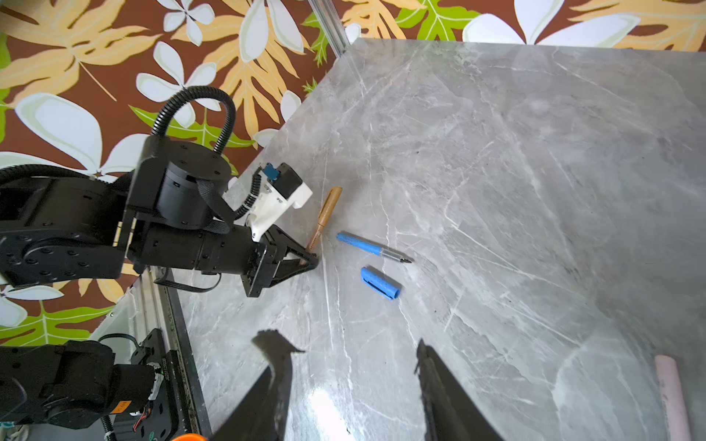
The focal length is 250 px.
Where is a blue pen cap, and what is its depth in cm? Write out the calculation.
Position in the image: (386, 287)
Opposite edges: (360, 273), (398, 295)
Span in the image = sqrt((398 - 360)^2 + (295 - 273)^2) = 44 px
True span: about 5.6 cm
Depth = focal length * true span / span in the image = 250 * 5.6 / 44 = 31.8 cm
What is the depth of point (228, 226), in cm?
25.2
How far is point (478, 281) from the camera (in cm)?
27.1
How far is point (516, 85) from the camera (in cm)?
35.9
